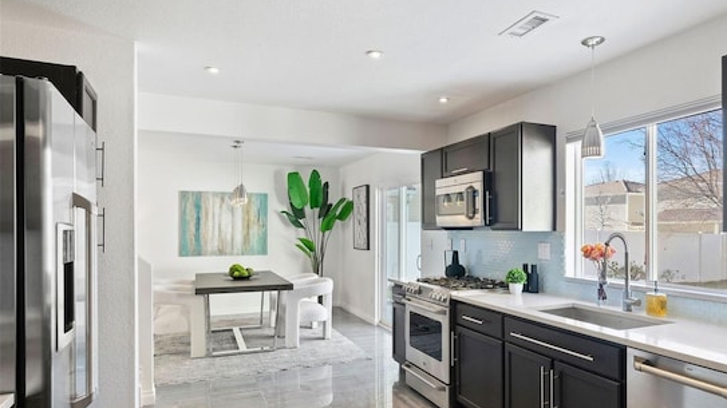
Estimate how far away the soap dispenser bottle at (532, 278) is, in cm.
376.6
